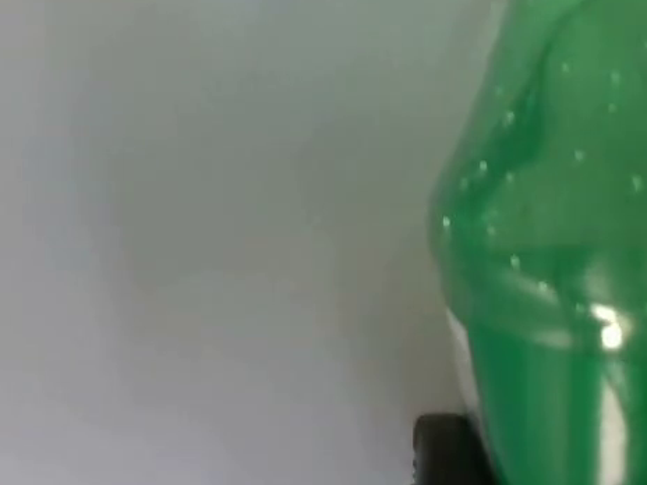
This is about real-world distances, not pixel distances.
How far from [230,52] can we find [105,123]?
20 millimetres

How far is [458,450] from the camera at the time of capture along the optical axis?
0.100 m

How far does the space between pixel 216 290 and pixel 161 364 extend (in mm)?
14

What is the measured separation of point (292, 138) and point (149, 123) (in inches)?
0.78

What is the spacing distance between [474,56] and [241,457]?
2.69 inches

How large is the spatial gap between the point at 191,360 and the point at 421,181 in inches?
1.68

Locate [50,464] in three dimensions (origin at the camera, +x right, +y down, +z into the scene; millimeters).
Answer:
(-40, 33, 126)

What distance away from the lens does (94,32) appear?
0.112 meters

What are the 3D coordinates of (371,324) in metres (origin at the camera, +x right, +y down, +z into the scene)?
(0.007, 0.012, 0.127)

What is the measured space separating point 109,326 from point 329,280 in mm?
33

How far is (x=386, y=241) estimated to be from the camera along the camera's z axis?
125mm

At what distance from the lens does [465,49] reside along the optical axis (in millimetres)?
120

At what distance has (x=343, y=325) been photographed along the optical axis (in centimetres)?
12.7

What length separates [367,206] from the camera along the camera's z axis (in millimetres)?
124

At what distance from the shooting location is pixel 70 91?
114 mm

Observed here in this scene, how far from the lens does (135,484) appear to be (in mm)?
129

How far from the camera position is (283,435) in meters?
0.131

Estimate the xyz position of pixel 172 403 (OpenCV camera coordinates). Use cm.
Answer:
(-2.2, 2.4, 12.7)
